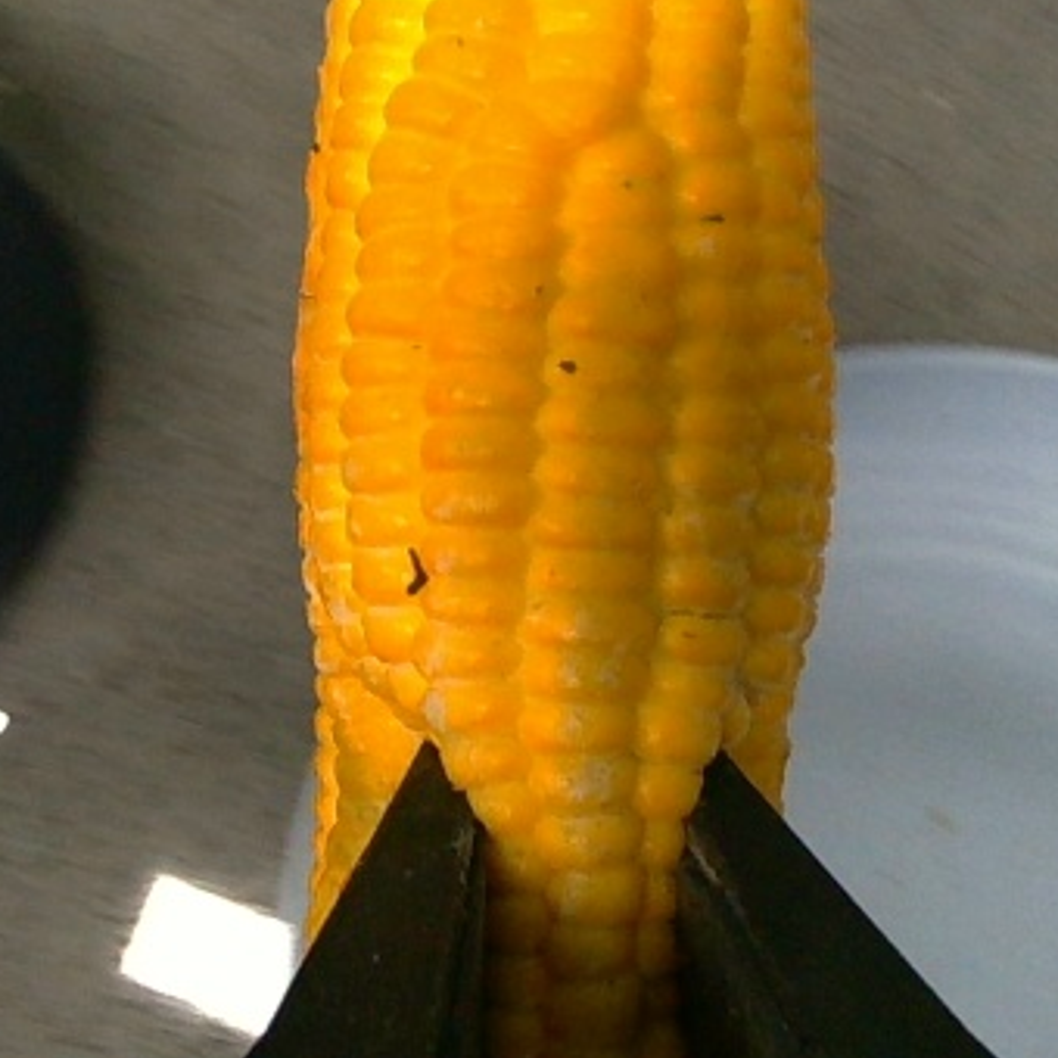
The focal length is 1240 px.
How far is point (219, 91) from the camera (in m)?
0.310
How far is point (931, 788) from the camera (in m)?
0.240
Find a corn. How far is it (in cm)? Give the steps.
Position in the image: (567, 334)
Edges: (303, 455), (826, 455)
Apparent size = 826 - 303 = 523 px
Actual size ≈ 4.0 cm
Distance = focal length · actual size / apparent size = 1240 · 4.0 / 523 = 9.5 cm
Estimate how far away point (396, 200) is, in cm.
9.2
